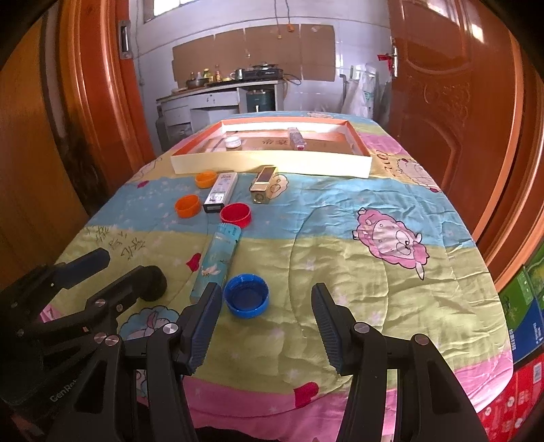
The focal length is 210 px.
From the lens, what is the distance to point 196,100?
1.55 m

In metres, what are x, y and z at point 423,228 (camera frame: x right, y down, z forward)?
(0.168, -0.005, 0.183)

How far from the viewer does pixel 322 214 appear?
0.21 meters

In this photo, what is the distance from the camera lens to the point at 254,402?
0.09 m

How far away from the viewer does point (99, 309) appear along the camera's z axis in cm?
7.9

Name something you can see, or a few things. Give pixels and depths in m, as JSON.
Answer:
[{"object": "quilt-covered worktop", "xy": [357, 265], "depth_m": 0.157}, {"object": "round blue plastic cap", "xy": [247, 296], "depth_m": 0.141}, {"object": "shallow cardboard tray", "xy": [272, 159], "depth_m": 0.269}]

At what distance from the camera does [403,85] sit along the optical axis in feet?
2.13

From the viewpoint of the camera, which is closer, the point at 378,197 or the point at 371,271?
the point at 371,271

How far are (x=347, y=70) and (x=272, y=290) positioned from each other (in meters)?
2.31

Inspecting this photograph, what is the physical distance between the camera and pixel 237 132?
456mm

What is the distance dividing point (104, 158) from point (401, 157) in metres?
0.55

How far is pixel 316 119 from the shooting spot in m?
0.41

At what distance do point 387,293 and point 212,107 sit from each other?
86.52 inches

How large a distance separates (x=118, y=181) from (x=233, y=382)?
38.4 centimetres

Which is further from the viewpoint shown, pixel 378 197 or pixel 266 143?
pixel 266 143

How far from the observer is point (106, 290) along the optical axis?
3.65 inches

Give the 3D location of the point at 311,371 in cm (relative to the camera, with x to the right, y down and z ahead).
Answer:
(2.5, 8.1, 10.3)

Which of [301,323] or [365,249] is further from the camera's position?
[365,249]
